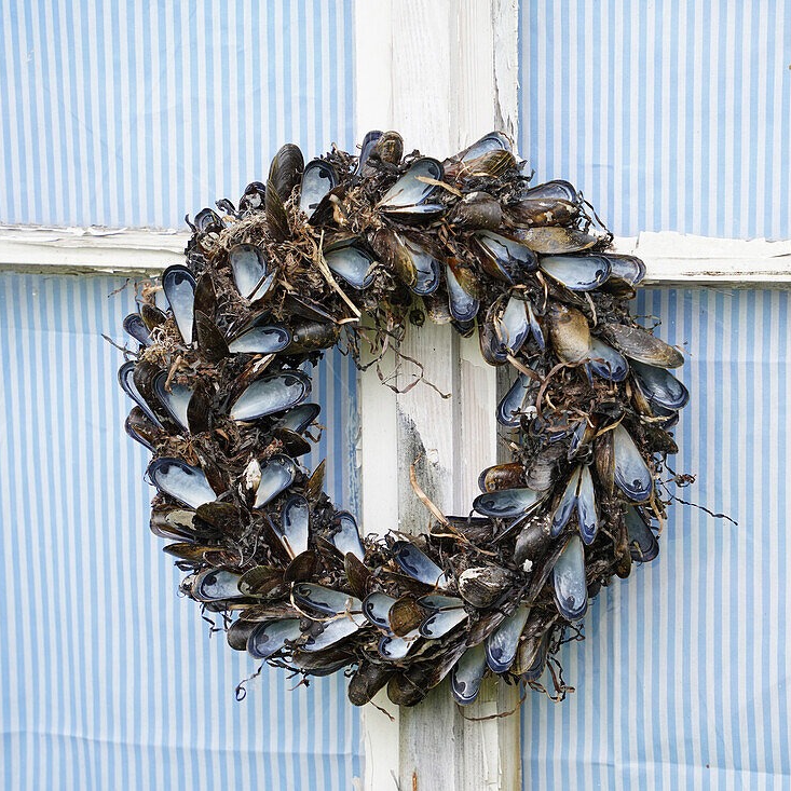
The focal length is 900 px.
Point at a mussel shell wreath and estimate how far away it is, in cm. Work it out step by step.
Pixel: (362, 308)
Endpoints: (290, 146), (533, 687)
Span in the image = √((533 − 290)² + (687 − 146)²) = 593 px
Real span ≈ 39.0 cm
Depth = focal length × real span / span in the image = 900 × 39.0 / 593 = 59.2 cm
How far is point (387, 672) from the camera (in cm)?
61.7
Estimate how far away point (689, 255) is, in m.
0.649
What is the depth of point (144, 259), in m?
0.660
